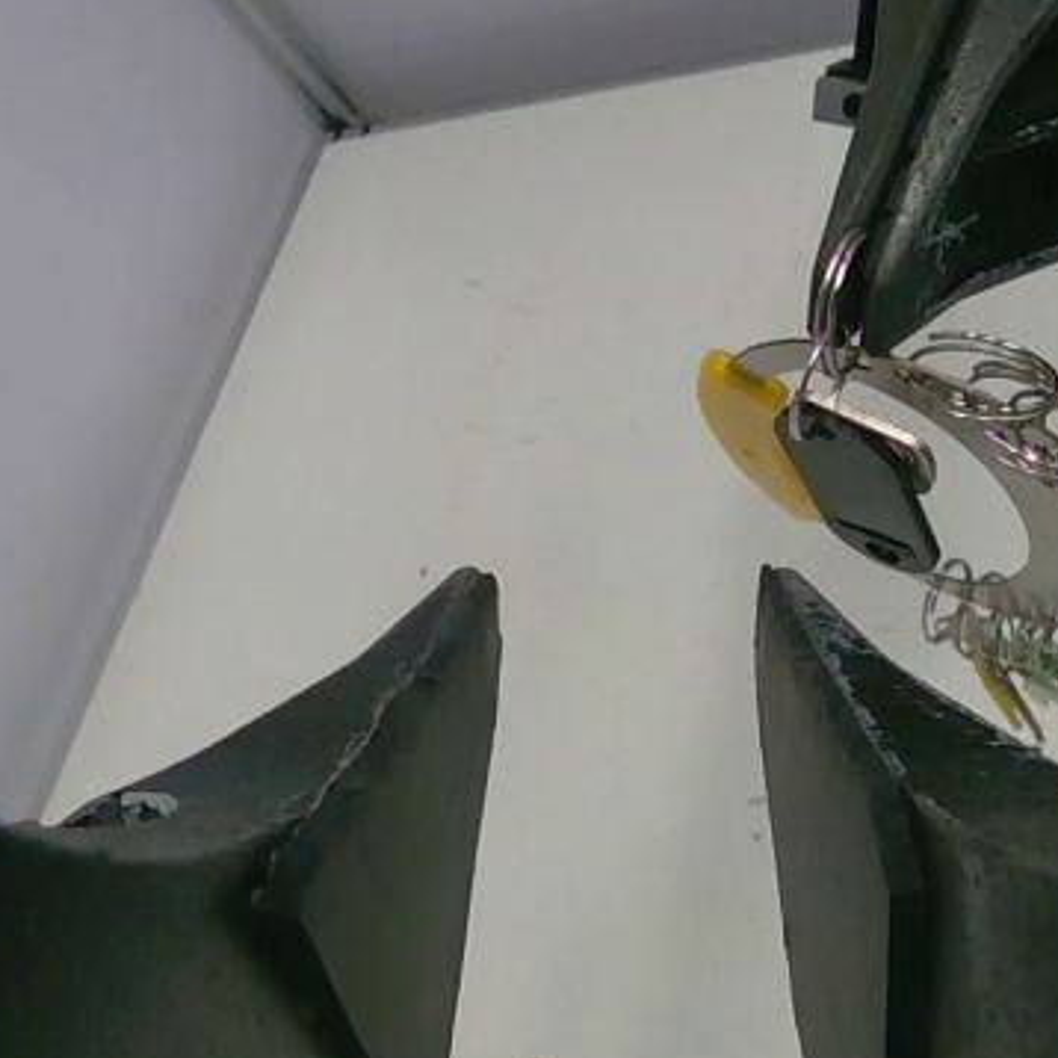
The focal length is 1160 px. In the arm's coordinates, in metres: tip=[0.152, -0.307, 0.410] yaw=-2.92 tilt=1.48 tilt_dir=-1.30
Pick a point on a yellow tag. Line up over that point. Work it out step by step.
Yellow tag: at (737, 397)
Spot straight below the gripper: (1048, 1016)
Gap right in the picture ~ 0.004 m
Gap up in the picture ~ 0.051 m
Picture right, in the arm's axes = (cos(yaw), sin(yaw)) = (cos(-2.92), sin(-2.92)) = (-0.976, -0.220)
Picture up, in the arm's axes = (-sin(yaw), cos(yaw)) = (0.220, -0.976)
Move = gap right * picture right + gap up * picture up = 0.004 * (-0.976, -0.220) + 0.051 * (0.220, -0.976) = (0.007, -0.051) m
Goal = tip + move = (0.152, -0.307) + (0.007, -0.051) = (0.159, -0.358) m
Distance to move = sqrt(0.007**2 + (-0.051)**2) = 0.051 m
Lined up to begin with (within 0.02 m)? 0.051 >= 0.02, so no
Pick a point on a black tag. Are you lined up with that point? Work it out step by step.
Black tag: at (861, 477)
Spot straight below the gripper: (1048, 1016)
Gap right in the picture ~ 0.023 m (measured in the arm's xy plane; from this camera angle, the point appears left of the landing spot)
Gap up in the picture ~ 0.035 m
Picture right, in the arm's axes = (cos(yaw), sin(yaw)) = (cos(-2.92), sin(-2.92)) = (-0.976, -0.220)
Picture up, in the arm's axes = (-sin(yaw), cos(yaw)) = (0.220, -0.976)
Move = gap right * picture right + gap up * picture up = 0.023 * (-0.976, -0.220) + 0.035 * (0.220, -0.976) = (-0.015, -0.039) m
Goal = tip + move = (0.152, -0.307) + (-0.015, -0.039) = (0.137, -0.346) m
Distance to move = sqrt((-0.015)**2 + (-0.039)**2) = 0.042 m
Lined up (within 0.02 m)? 0.042 >= 0.02, so no
